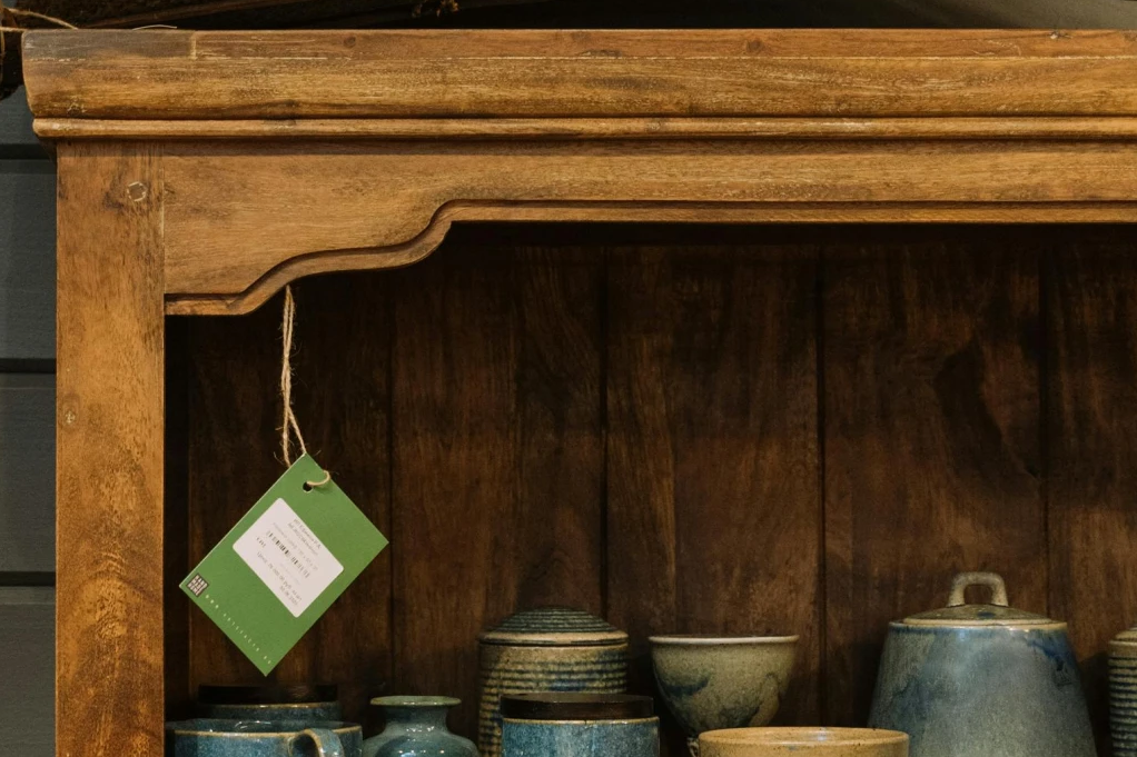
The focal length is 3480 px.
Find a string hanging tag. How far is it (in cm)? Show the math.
Position in the image: (285, 543)
Edges: (259, 668), (293, 289)
Size in pixels = √((293 - 259)² + (668 - 289)²) = 381 px
Physical size ≈ 20.6 cm
Depth = focal length · physical size / size in pixels = 3480 · 20.6 / 381 = 188.2 cm
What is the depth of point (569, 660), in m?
1.991
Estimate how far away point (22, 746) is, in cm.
216.2
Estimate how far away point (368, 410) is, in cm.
213.8
